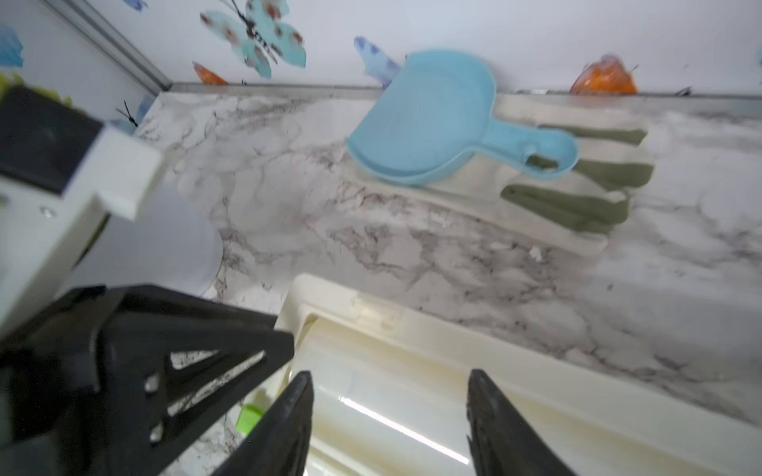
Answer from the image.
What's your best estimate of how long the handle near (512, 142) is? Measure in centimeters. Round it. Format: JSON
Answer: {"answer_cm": 7}
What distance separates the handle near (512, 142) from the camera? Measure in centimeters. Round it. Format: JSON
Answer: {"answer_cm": 22}
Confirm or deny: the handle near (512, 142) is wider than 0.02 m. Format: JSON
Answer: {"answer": true}
